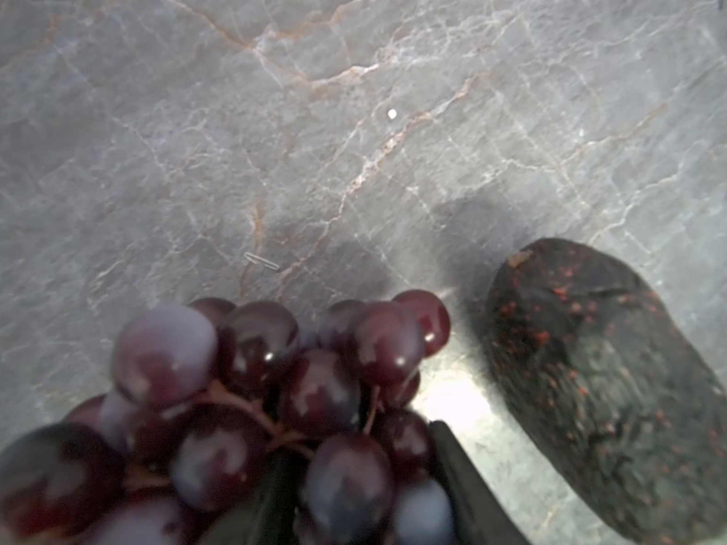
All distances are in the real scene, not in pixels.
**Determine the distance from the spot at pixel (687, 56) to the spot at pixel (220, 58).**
172 mm.

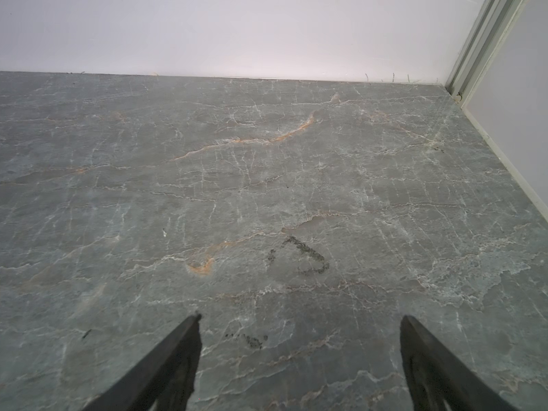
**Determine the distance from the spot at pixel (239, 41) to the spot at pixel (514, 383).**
462 mm.

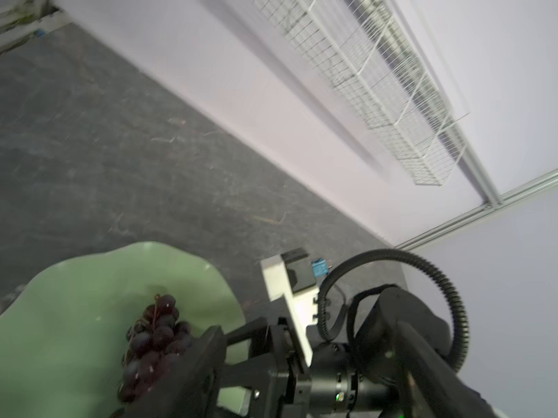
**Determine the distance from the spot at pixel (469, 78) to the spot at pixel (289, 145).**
431 mm.

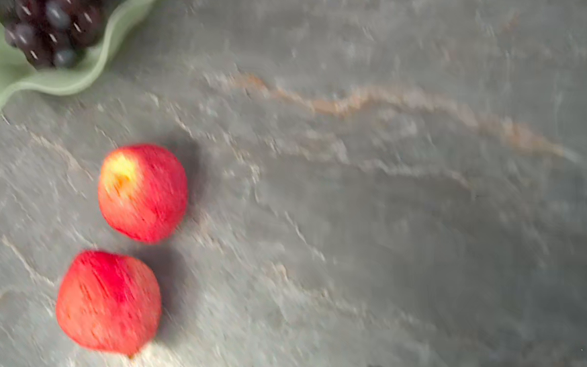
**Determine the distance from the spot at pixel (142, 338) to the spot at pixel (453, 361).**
144 mm.

